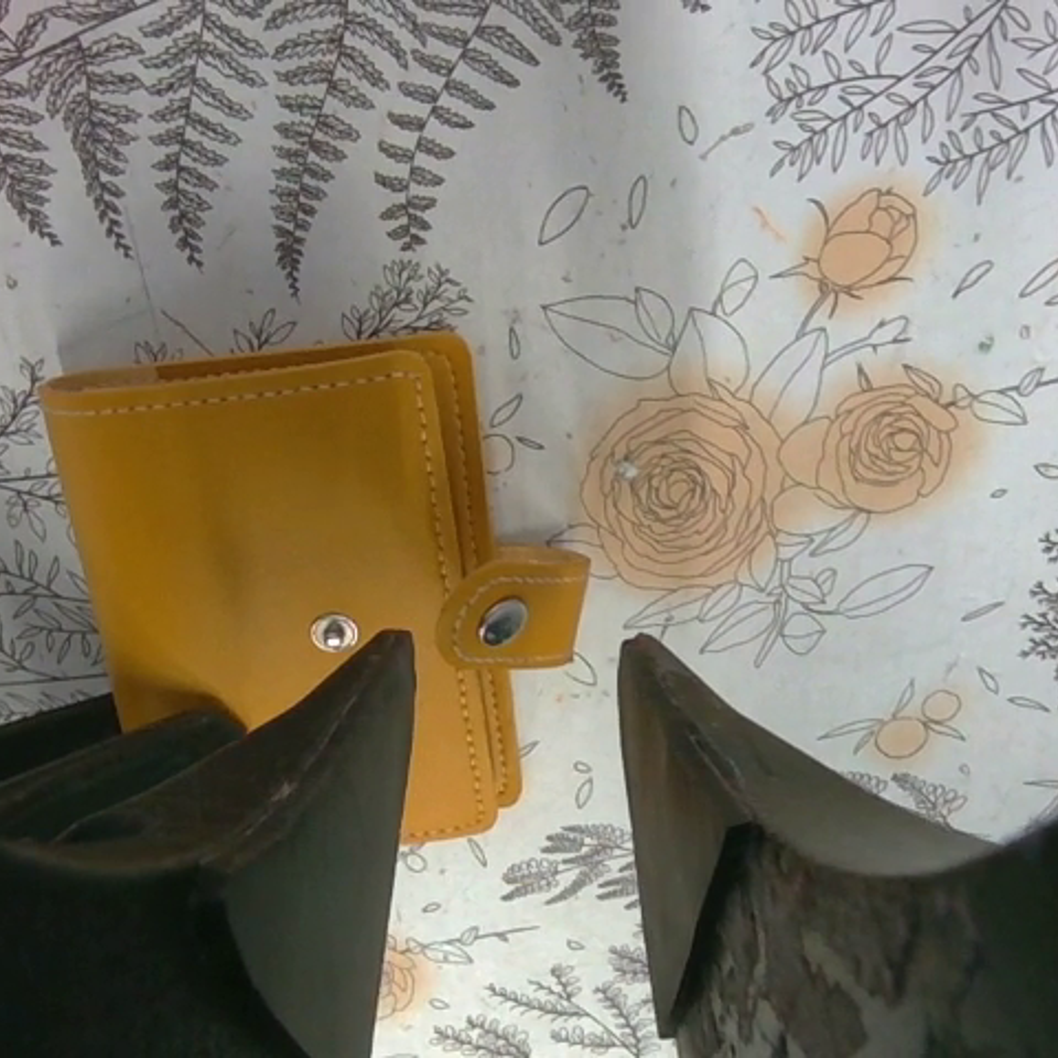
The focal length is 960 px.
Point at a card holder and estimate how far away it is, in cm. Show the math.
Pixel: (241, 521)
Edge pixels: (98, 625), (587, 569)
Span in the image = sqrt((587 - 98)^2 + (625 - 569)^2) = 492 px
Physical span: about 9.1 cm
Distance = focal length * physical span / span in the image = 960 * 9.1 / 492 = 17.8 cm
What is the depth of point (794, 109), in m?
0.166
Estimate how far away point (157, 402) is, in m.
0.161
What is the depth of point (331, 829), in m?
0.088
